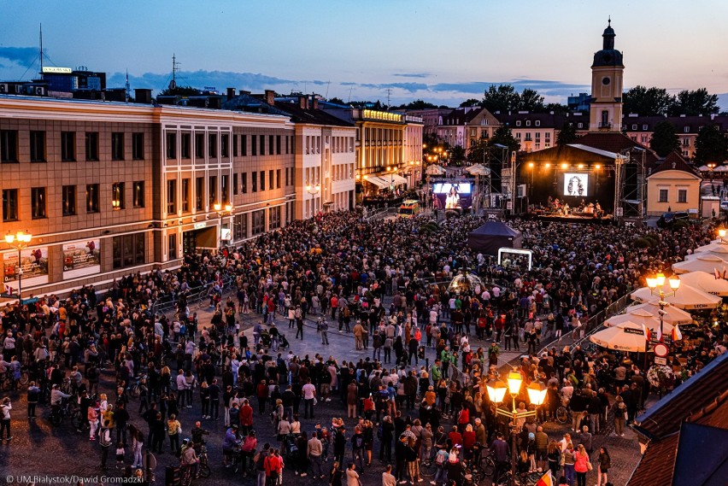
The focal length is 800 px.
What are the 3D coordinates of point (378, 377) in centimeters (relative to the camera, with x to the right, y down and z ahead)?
(41, 366, 2162)

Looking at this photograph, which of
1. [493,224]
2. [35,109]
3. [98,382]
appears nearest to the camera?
[98,382]

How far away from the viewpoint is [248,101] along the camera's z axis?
65.9 metres

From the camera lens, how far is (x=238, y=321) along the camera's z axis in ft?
104

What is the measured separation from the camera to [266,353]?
23.7m

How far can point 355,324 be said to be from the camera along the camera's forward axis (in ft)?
104

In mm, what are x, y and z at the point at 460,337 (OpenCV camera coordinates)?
(3453, 3377, 28359)

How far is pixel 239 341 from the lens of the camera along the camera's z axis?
27484mm

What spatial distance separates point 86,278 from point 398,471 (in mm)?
23963

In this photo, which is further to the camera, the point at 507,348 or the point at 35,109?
the point at 35,109

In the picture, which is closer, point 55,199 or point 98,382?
point 98,382

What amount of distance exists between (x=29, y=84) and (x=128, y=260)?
38.6 feet

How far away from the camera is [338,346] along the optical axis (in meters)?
29.0

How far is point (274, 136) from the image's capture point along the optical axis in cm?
5919

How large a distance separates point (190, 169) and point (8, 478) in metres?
29.6

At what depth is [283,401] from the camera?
21.0 metres

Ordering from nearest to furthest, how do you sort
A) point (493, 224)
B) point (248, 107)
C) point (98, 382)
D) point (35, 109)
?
1. point (98, 382)
2. point (35, 109)
3. point (493, 224)
4. point (248, 107)

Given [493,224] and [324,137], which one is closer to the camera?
[493,224]

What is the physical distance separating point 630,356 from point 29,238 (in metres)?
21.9

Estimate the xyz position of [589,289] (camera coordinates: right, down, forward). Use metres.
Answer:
(9.80, 2.04, 34.66)

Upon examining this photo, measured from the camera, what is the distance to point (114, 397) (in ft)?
73.8

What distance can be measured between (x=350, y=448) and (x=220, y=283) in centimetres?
1714

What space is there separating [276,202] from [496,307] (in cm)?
3013
